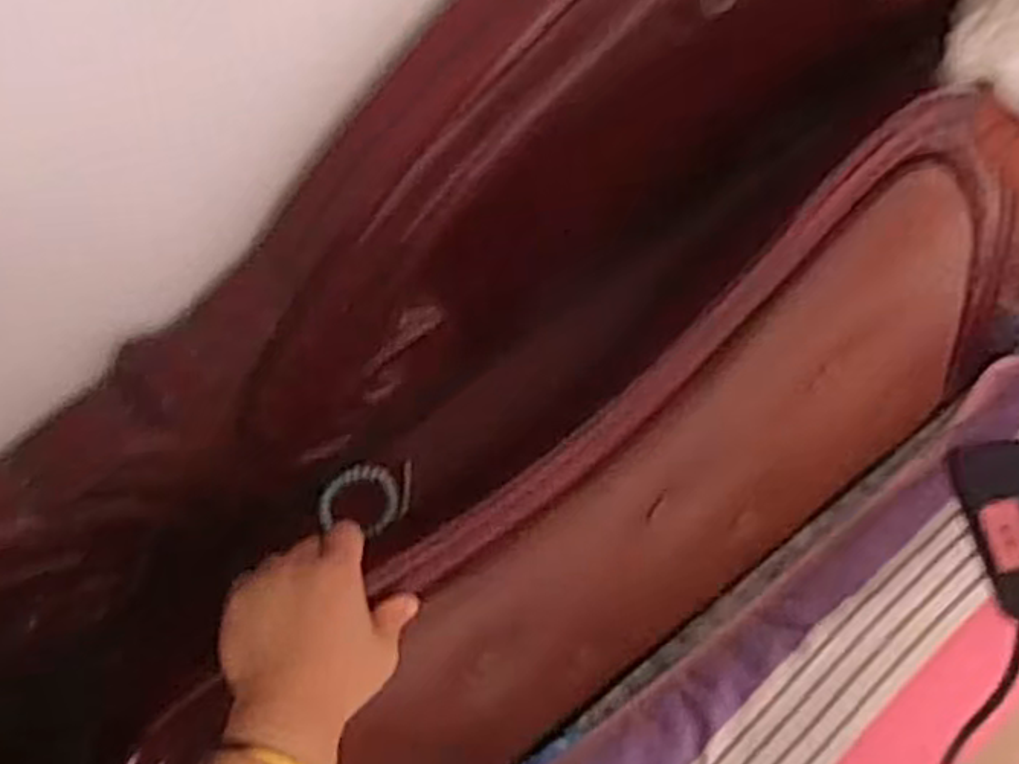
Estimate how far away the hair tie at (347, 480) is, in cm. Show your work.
Edges: (317, 499), (408, 499)
Actual size ≈ 6.1 cm
Size in pixels = 408 − 317 = 91 px
Focal length ≈ 1010 px
Distance from the camera = focal length × actual size ÷ size in pixels = 1010 × 6.1 ÷ 91 = 67.7 cm
